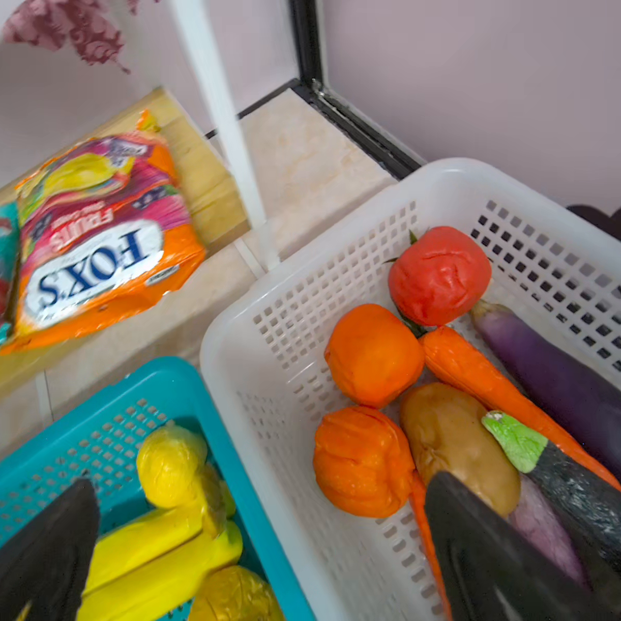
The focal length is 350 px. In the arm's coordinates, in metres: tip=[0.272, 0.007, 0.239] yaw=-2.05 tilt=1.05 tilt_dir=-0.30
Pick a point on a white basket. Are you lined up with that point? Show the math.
White basket: at (318, 300)
Spot straight below the gripper: (329, 512)
Offset right in the image: about 0.007 m (as if seen from straight overhead; perspective puts the point's pixel left of the landing spot)
Offset up in the image: about 0.147 m
Image right, in the arm's axes = (cos(yaw), sin(yaw)) = (cos(-2.05), sin(-2.05)) = (-0.461, -0.887)
Image up, in the arm's axes = (-sin(yaw), cos(yaw)) = (0.887, -0.461)
Move = offset right * image right + offset up * image up = 0.007 * (-0.461, -0.887) + 0.147 * (0.887, -0.461) = (0.127, -0.074) m
Target = tip + move = (0.272, 0.007) + (0.127, -0.074) = (0.399, -0.067) m
Length of the move = sqrt(0.127^2 + (-0.074)^2) = 0.147 m
Lined up (within 0.02 m)? 0.147 >= 0.02, so no
